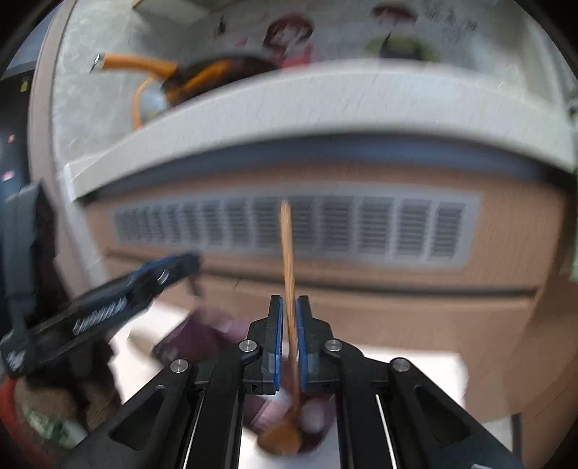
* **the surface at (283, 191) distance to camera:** 22.0 centimetres
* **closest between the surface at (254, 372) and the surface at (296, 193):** The surface at (254, 372)
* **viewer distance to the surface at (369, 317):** 25.4 centimetres
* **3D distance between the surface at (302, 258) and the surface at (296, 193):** 7.3 centimetres
